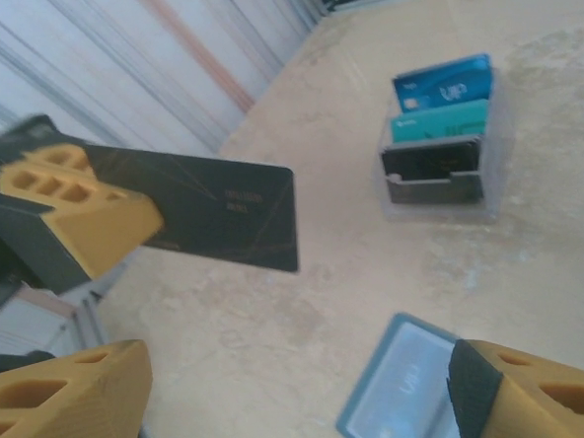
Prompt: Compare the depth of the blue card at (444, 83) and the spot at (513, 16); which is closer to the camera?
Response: The blue card at (444, 83) is the nearer one.

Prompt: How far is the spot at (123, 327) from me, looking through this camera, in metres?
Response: The spot at (123, 327) sits about 0.584 metres away.

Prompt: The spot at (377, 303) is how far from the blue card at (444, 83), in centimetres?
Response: That's roughly 20.9 centimetres.

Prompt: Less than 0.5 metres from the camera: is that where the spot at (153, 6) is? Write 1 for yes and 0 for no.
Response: 0

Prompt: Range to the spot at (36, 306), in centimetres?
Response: About 68.4 centimetres from the camera.

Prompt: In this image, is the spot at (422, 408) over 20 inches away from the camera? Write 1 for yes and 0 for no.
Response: 0

